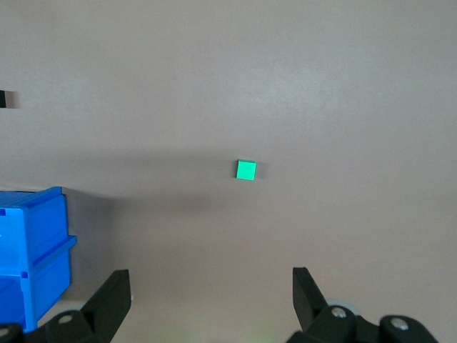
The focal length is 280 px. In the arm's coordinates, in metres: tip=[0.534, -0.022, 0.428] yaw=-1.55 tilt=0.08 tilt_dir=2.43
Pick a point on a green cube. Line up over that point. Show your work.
Green cube: at (246, 167)
Going straight down, the gripper lands at: (233, 165)
Error right in the picture: about 0.026 m
Error up in the picture: about -0.002 m
Picture right, in the arm's axes = (cos(yaw), sin(yaw)) = (cos(-1.55), sin(-1.55)) = (0.021, -1.000)
Picture up, in the arm's axes = (-sin(yaw), cos(yaw)) = (1.000, 0.021)
Move = error right * picture right + error up * picture up = 0.026 * (0.021, -1.000) + (-0.002) * (1.000, 0.021) = (-0.001, -0.026) m
New position = tip + move = (0.534, -0.022) + (-0.001, -0.026) = (0.533, -0.048) m
Distance to move = sqrt((-0.001)^2 + (-0.026)^2) = 0.026 m
Lined up already (within 0.02 m)? 0.026 >= 0.02, so no
